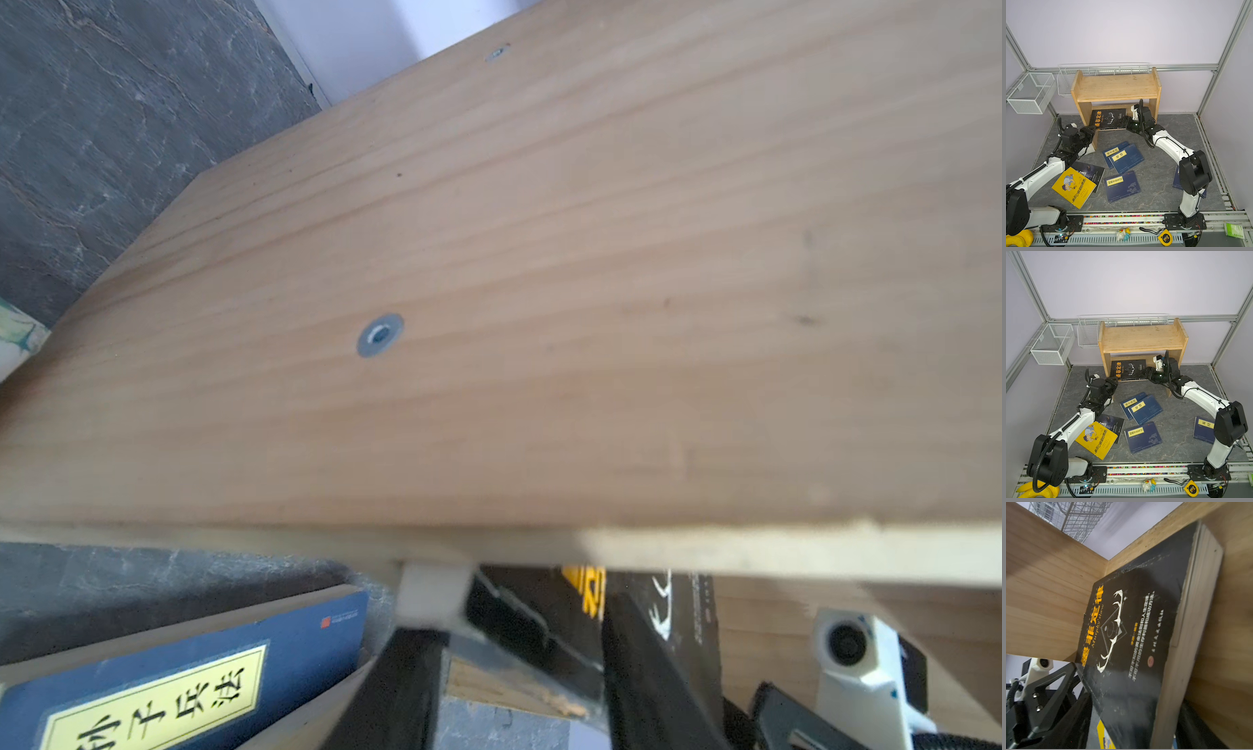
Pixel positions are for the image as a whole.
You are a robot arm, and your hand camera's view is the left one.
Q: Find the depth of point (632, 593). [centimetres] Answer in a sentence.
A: The estimated depth of point (632, 593) from the camera is 10.7 cm.
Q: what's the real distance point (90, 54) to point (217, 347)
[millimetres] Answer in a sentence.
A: distance from point (90, 54) to point (217, 347) is roughly 227 mm
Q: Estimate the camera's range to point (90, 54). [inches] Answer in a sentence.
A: From the viewpoint of this photo, point (90, 54) is 9.1 in away.
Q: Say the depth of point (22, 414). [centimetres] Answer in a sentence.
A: The depth of point (22, 414) is 15.1 cm.
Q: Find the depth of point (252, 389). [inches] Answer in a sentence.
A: Point (252, 389) has a depth from the camera of 3.9 in.
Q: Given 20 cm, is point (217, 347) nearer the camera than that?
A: Yep.
